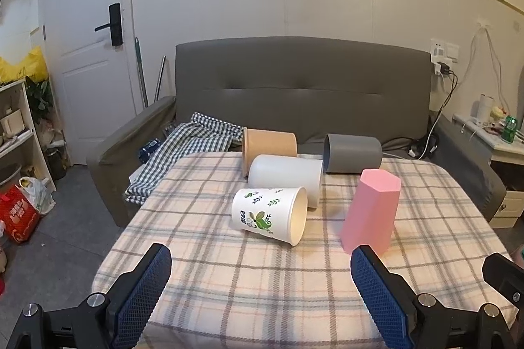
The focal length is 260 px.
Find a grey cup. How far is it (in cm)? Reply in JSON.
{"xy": [352, 153], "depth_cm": 42.6}
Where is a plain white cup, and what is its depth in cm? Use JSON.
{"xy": [287, 178], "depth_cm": 34.8}
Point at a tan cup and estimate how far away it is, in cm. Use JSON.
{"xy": [269, 147], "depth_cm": 41.3}
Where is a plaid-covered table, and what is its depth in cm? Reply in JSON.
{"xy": [270, 289], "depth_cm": 25.7}
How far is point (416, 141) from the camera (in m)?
0.971
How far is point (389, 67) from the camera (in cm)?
90.2
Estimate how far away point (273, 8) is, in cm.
96.3
